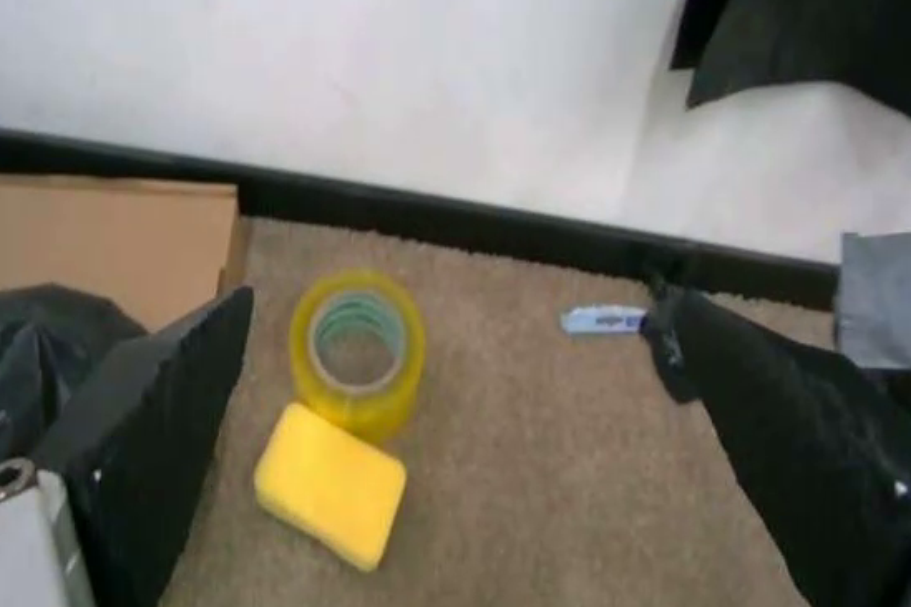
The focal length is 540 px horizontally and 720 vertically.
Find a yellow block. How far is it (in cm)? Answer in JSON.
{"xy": [322, 478], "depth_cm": 43.6}
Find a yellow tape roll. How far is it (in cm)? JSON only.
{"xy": [359, 299], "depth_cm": 50.9}
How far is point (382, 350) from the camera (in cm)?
51.5
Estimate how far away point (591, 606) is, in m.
0.44
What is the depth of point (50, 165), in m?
0.56
